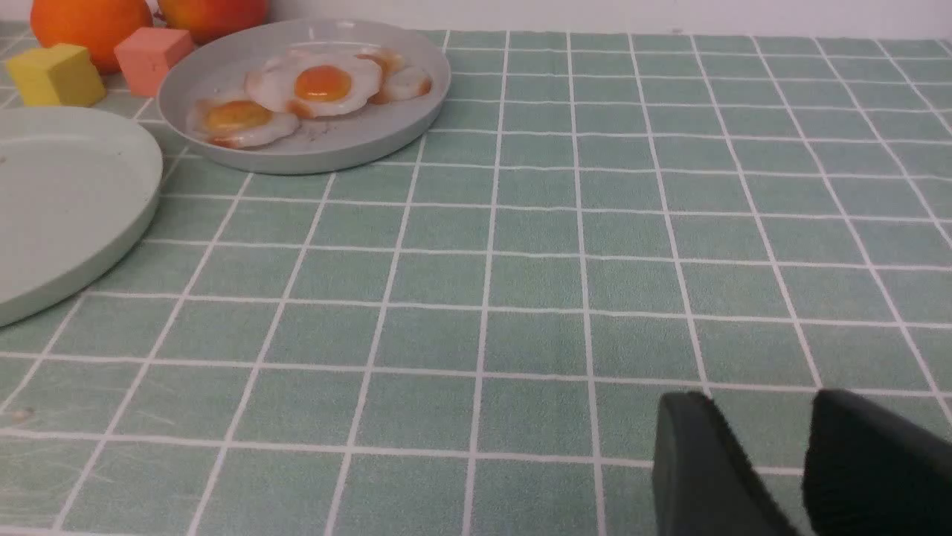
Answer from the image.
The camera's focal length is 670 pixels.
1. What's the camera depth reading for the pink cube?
449 mm
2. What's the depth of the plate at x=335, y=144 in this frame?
418 mm
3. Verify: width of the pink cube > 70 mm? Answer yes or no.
no
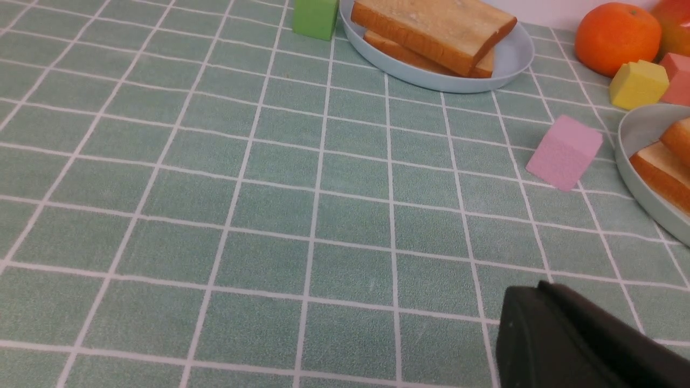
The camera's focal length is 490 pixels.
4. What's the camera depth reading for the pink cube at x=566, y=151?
339 mm
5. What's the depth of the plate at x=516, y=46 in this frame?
480 mm
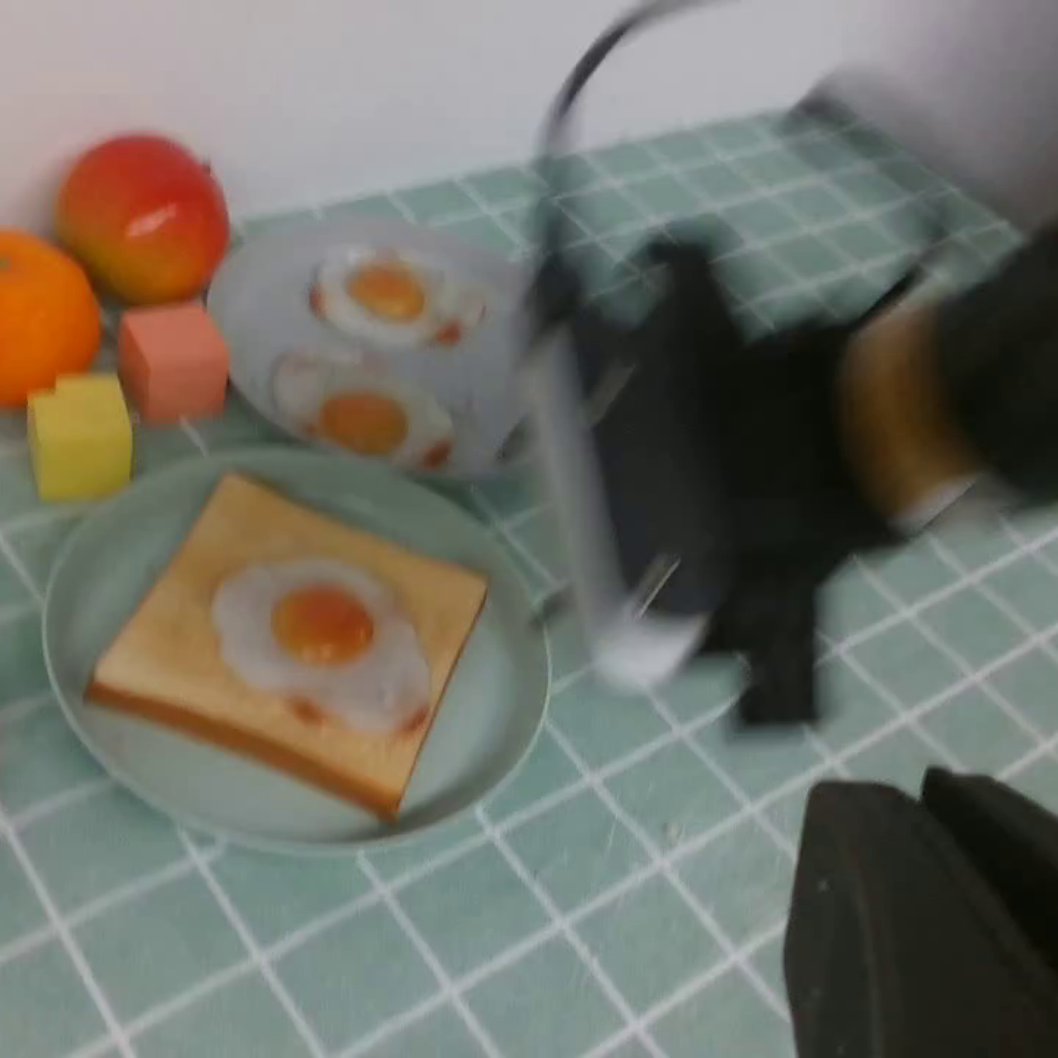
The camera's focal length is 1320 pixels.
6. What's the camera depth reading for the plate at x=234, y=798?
450 mm
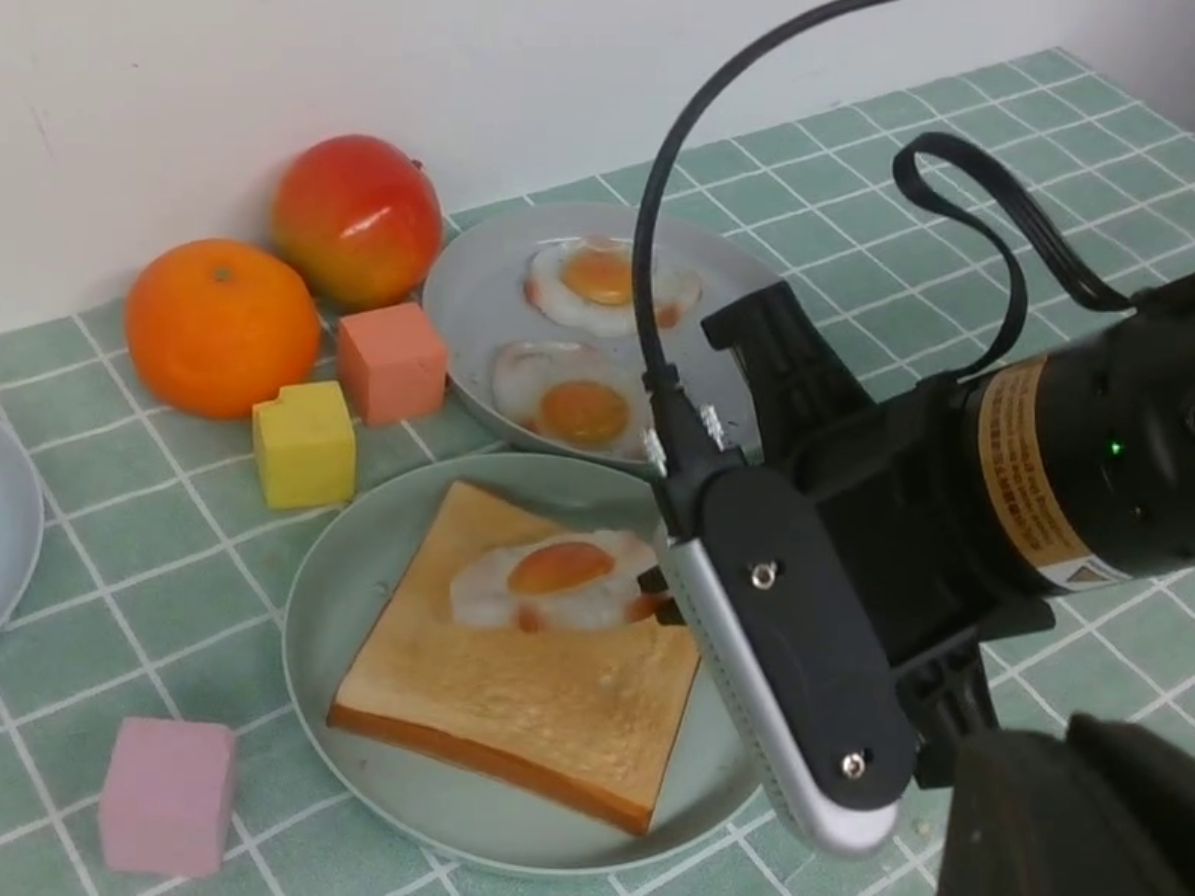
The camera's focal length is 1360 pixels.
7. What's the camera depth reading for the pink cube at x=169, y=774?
417 mm
